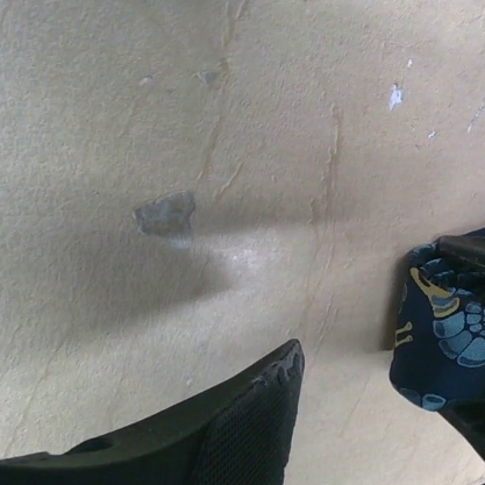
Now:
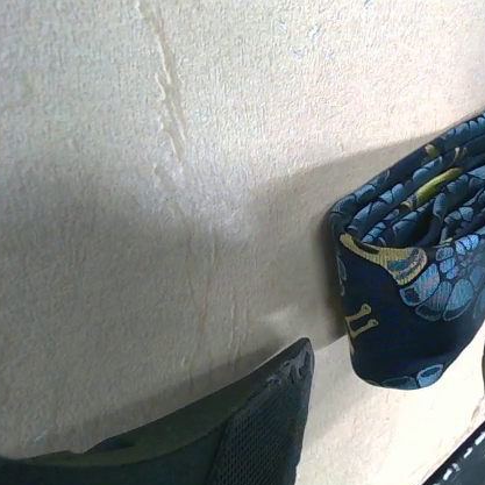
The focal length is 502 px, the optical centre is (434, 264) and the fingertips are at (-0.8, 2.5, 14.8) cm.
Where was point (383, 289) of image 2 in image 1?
[423, 315]
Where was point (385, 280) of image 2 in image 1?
[426, 309]
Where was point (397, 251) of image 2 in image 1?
[441, 291]
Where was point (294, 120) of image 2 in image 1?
[404, 189]
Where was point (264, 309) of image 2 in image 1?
[349, 311]
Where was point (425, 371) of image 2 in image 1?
[430, 396]
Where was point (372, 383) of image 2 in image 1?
[395, 388]
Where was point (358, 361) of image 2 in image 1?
[393, 367]
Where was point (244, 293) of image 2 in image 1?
[339, 296]
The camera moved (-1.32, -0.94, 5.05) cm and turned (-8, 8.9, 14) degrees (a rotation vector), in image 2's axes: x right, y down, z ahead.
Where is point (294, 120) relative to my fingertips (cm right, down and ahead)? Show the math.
In image 1: (404, 189)
Lens distortion: small, but the shift is too small to rely on once the turn is undone
Depth by eye ≈ 13.5 cm
Right of the camera = (x - centre x) * depth / focal length = (294 - 434) * 13.5 / 502 = -3.8 cm
Down from the camera = (y - centre y) * depth / focal length = (120 - 264) * 13.5 / 502 = -3.9 cm
From the fingertips = (right, down, depth) - fingertips = (-3.8, -3.9, 13.5) - (-0.8, 2.5, 14.8) = (-3.0, -6.4, -1.3) cm
Between the fingers? no
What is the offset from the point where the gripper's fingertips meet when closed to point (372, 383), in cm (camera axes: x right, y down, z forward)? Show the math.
In image 1: (395, 388)
Lens distortion: small
Corrected for the turn = (395, 388) rotated by (8, -8.9, -14) degrees = (341, 333)
Shift in y = 333 - 383 = -50 px
Pixels from centre = 333 - 264 = 69 px
Depth = (focal length * move down - pixels from centre * move ahead) / shift = (502 * (-0.94) - 69 * 5.05) / (-50) = (-471.88 - 348.45) / (-50) = -820.33 / (-50) = 16.4 cm
Right of the camera = (x - centre x) * depth / focal length = (372 - 434) * 16.4 / 502 = -2.0 cm
Down from the camera = (y - centre y) * depth / focal length = (383 - 264) * 16.4 / 502 = 3.9 cm
From the fingertips = (right, down, depth) - fingertips = (-2.0, 3.9, 16.4) - (-0.8, 2.5, 14.8) = (-1.2, 1.4, 1.6) cm
Between the fingers? no
